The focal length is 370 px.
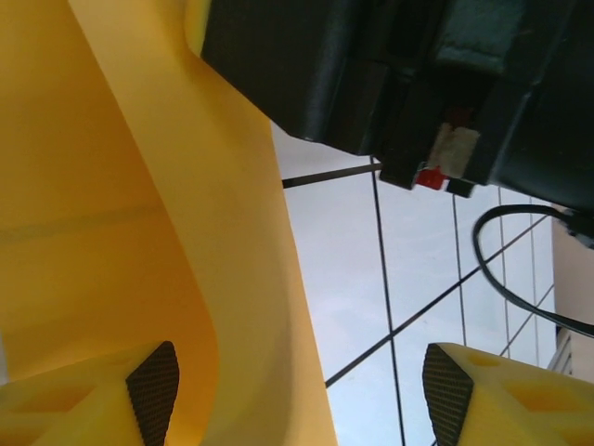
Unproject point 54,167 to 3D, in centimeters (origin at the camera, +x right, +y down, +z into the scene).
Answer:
(-6.7, -1.6, 10.1)

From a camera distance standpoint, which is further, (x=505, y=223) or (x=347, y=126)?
(x=505, y=223)

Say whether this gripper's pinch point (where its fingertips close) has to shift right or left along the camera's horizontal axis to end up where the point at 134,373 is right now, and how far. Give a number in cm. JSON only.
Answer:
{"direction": "left", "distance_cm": 3.4}

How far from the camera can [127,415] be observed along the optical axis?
70mm

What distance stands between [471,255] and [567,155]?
24.0cm

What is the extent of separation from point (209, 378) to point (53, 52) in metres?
0.116

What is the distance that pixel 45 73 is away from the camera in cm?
9.9

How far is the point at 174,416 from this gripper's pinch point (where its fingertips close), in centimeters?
6.3

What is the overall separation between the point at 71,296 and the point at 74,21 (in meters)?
0.079

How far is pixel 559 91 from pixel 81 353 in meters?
0.138

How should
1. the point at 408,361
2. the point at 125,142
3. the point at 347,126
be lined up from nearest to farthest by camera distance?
the point at 347,126, the point at 125,142, the point at 408,361

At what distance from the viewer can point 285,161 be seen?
0.524 feet

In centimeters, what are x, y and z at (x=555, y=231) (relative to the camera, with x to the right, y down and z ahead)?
(38.0, 1.0, 53.1)

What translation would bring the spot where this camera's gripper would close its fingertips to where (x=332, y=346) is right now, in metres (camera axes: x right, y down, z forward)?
(0.017, 0.026, 0.089)

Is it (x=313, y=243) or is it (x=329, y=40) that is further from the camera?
(x=313, y=243)

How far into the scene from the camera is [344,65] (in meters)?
0.081

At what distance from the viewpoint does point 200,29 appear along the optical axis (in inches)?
3.56

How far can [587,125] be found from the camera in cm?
7.5

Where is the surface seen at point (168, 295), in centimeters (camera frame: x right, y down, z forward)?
(-4.3, 2.4, 12.4)

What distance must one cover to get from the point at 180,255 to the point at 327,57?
0.083 meters

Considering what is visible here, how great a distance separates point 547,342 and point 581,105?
51.8cm

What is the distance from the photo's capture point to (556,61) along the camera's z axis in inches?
2.89

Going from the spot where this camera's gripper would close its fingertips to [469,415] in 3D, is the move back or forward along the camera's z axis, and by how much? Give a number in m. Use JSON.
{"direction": "back", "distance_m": 0.023}

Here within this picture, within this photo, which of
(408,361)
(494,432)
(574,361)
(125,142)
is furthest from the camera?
(574,361)

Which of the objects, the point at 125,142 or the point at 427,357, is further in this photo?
the point at 125,142

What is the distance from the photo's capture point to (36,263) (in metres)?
0.099

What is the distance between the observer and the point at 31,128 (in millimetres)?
97
